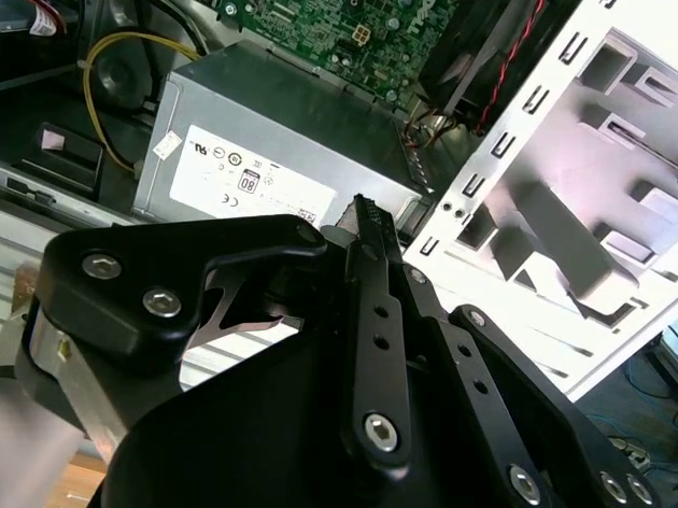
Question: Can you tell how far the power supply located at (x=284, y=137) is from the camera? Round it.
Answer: 20 cm

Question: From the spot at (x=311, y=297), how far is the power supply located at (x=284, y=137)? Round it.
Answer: 11 cm

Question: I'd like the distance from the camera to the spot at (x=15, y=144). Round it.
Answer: 23 cm

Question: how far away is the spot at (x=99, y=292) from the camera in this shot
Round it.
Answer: 7 cm

